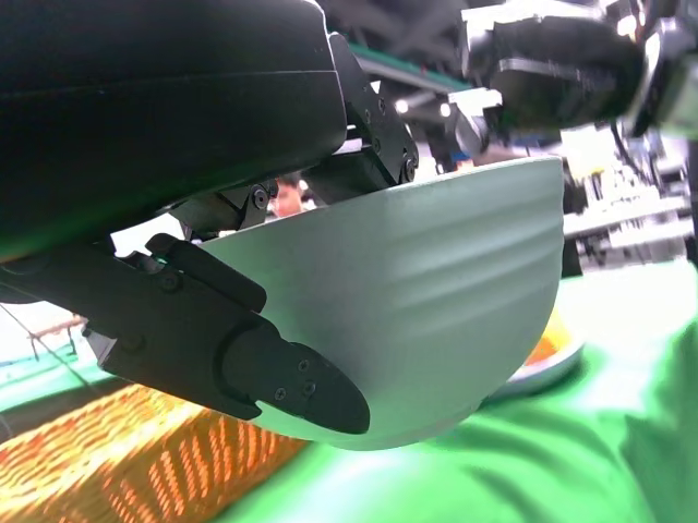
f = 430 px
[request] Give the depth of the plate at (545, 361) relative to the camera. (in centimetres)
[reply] Depth: 34.2 centimetres.
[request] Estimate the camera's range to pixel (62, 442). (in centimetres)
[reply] It's about 35.8 centimetres away.
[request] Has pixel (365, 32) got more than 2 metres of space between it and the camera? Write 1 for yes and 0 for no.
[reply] 1
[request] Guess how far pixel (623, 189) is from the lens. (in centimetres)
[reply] That's 205.5 centimetres.
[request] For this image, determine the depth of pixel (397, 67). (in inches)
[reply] Maybe 193.5 inches.
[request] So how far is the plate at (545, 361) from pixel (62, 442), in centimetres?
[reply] That's roughly 40.8 centimetres.
